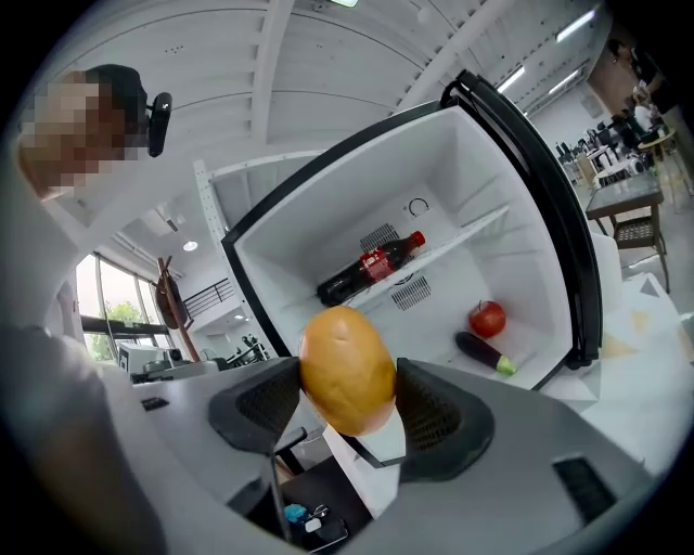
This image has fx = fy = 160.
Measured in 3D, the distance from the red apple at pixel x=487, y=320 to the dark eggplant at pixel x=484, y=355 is 3 inches.
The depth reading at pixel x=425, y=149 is 8 inches.
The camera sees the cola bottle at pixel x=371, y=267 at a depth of 12 inches.
